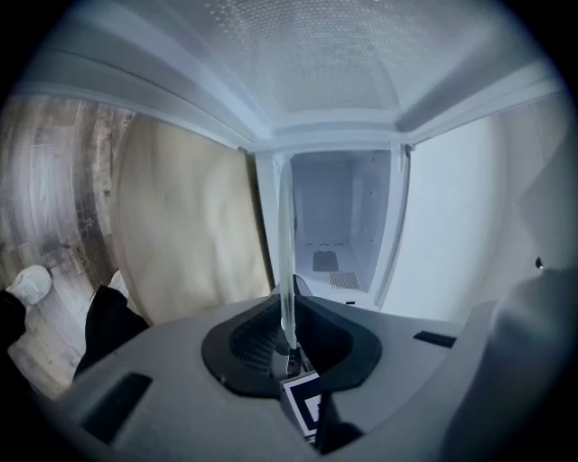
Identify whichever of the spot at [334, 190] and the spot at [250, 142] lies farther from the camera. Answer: the spot at [334, 190]
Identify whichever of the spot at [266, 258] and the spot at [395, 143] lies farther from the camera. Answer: the spot at [266, 258]
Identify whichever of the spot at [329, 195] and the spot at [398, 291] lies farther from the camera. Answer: the spot at [329, 195]
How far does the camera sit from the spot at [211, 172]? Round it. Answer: 13 centimetres
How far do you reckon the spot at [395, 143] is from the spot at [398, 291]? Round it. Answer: 30 centimetres
